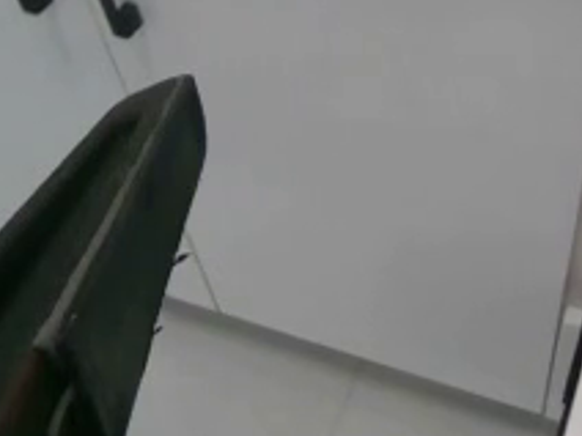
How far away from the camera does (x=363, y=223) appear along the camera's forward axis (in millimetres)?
805

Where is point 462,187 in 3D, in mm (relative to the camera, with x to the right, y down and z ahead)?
(135, -24, 700)

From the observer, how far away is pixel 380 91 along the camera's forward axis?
645 millimetres

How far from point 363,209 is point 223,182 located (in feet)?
0.453

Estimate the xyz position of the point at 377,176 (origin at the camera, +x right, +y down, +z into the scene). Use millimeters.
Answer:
(71, -35, 734)

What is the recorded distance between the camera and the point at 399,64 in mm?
611

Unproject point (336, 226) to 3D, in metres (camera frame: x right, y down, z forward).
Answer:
(0.043, 0.006, 0.827)

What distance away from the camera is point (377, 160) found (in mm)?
716

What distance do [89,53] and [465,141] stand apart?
318 mm

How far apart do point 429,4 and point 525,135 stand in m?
0.128

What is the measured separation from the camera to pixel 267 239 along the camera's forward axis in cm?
90.1

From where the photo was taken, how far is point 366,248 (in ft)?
2.753

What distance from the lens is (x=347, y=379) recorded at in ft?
3.724

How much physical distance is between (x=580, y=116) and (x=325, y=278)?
15.65 inches

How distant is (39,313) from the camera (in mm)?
92

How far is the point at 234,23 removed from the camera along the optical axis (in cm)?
65.1
